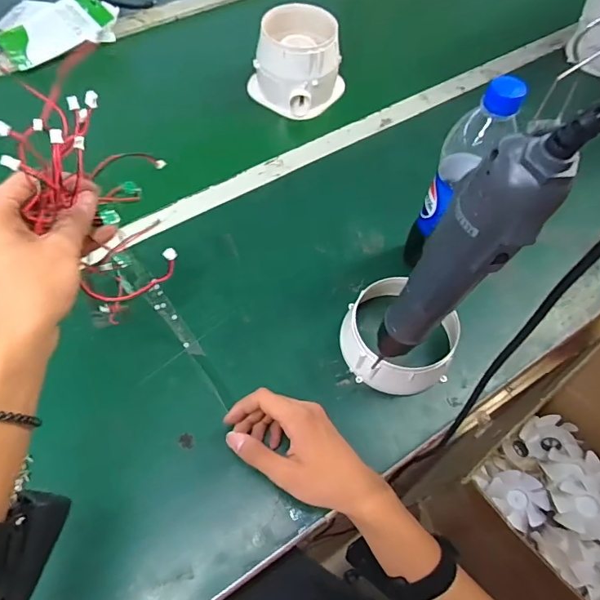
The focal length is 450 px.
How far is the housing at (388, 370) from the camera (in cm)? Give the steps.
Opposite edges: (338, 337), (460, 337)
Real size ≈ 13.9 cm
Size in the image = 460 − 338 = 122 px
Depth = focal length × real size / size in the image = 450 × 13.9 / 122 = 51.3 cm
